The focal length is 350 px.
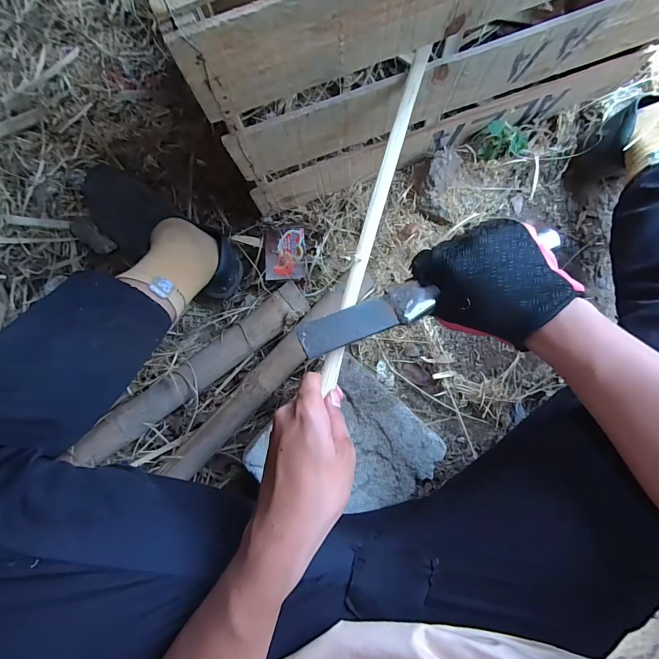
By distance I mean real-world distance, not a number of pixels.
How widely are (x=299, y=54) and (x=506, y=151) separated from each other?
0.38m

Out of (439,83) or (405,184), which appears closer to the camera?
(439,83)

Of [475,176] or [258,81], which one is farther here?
[475,176]

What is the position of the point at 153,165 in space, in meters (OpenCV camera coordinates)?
(-0.301, -0.281, 0.605)

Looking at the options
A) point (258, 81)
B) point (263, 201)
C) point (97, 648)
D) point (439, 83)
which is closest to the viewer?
point (97, 648)

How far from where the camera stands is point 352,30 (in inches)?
11.58

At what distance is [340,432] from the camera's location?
0.29 meters

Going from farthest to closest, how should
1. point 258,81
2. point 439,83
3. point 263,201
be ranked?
point 263,201
point 439,83
point 258,81

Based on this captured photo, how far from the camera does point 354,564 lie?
0.32 meters

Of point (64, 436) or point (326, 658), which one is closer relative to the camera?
point (326, 658)

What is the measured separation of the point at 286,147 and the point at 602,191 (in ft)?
1.74

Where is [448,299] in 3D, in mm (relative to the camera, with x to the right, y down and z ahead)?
(106, -27, 315)

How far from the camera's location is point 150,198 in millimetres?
533

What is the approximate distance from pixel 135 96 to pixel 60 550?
0.68 metres

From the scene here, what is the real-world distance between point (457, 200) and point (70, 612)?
63.1 cm

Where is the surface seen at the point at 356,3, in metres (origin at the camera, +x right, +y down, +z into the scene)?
(0.020, -0.249, 0.270)

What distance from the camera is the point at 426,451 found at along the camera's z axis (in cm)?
45.4

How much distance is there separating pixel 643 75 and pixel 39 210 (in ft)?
3.32

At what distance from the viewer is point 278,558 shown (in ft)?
0.76

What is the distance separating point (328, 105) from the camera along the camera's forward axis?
0.37 m

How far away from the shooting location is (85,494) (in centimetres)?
27.7

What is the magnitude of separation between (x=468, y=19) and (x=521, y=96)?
0.22 meters

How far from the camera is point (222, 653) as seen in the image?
0.743 feet
